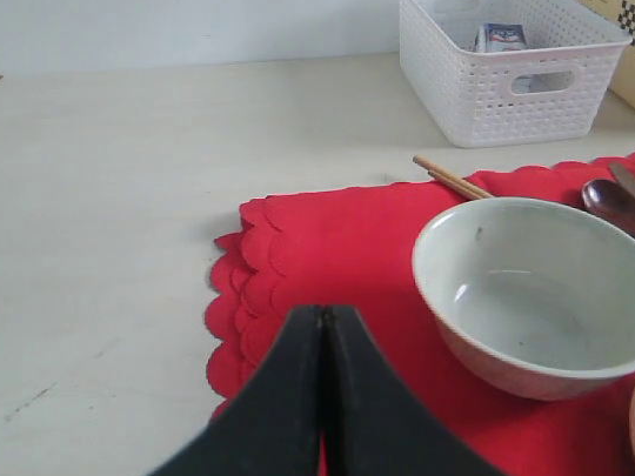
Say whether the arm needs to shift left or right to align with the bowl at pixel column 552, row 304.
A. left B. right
B
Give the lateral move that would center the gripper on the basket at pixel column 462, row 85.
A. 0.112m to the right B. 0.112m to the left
A
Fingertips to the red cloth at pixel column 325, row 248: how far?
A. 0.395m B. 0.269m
B
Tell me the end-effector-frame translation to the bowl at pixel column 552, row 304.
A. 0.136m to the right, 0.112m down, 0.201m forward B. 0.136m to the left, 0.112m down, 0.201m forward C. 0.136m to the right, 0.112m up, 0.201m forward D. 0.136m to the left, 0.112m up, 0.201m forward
A
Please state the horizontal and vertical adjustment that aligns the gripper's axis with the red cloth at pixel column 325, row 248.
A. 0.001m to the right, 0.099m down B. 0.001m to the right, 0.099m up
A
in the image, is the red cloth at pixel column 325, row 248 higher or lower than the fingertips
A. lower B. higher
B
